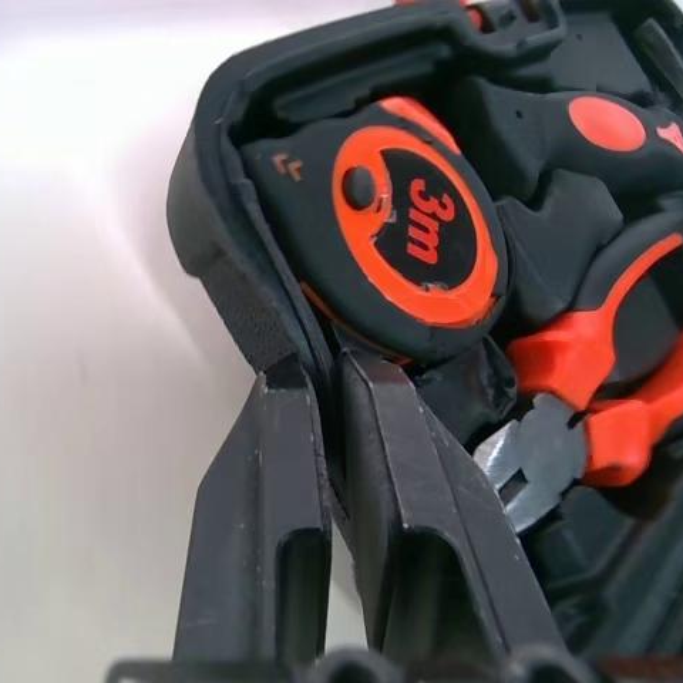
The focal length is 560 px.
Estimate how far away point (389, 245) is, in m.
0.092
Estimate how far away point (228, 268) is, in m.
0.082
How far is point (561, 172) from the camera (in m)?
0.117
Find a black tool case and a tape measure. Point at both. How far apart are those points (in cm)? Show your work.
Black tool case: pixel (633, 565), depth ≈ 9.3 cm
Tape measure: pixel (377, 207), depth ≈ 9.3 cm
Difference in the image plane ≈ 7.4 cm
Depth difference = 9.3 − 9.3 = 0.0 cm
Distance = √(difference in the image plane² + depth difference²) = √(7.4² + 0.0²) = 7.4 cm
